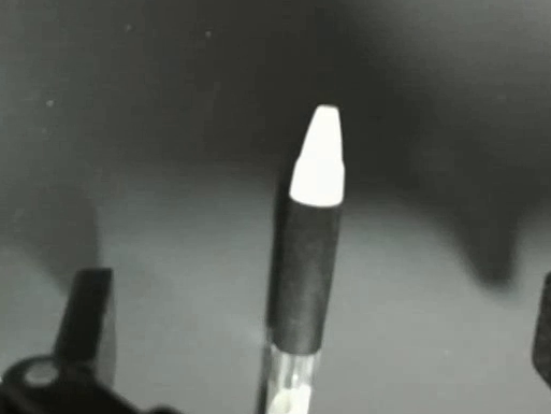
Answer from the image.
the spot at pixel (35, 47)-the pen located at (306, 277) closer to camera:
The spot at pixel (35, 47).
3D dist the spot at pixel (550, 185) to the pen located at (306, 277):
57 millimetres.
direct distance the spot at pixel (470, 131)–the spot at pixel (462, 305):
42 millimetres.
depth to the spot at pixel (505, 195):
179 millimetres.
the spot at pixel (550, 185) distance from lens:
180 millimetres.
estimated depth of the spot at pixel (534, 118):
173 millimetres.
